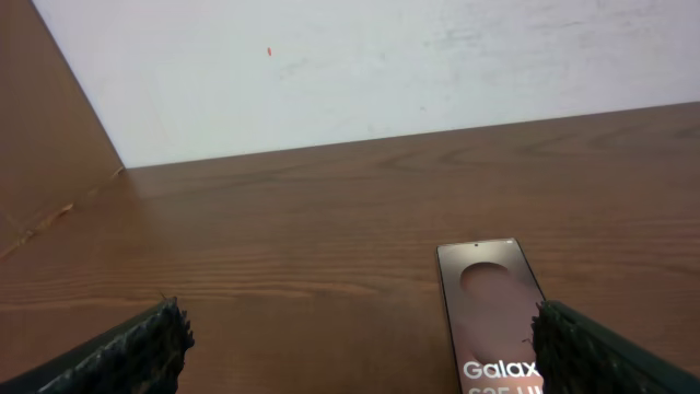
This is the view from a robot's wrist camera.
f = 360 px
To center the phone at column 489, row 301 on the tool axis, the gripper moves 11 cm right and 13 cm down.
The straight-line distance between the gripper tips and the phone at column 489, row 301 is 23 cm.
